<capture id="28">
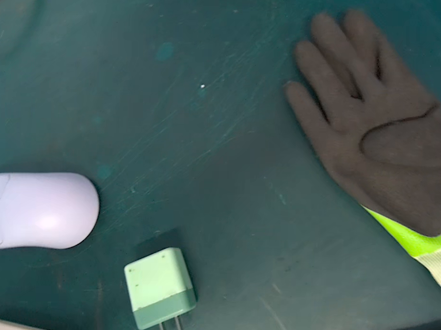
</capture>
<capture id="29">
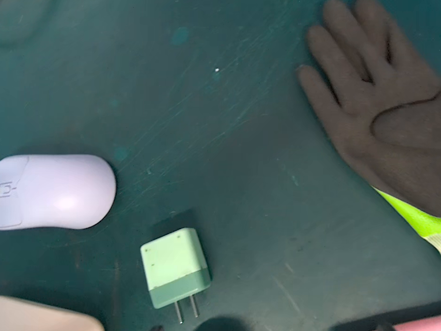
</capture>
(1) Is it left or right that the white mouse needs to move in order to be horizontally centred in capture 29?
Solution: Right.
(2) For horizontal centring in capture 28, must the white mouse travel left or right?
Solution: Right.
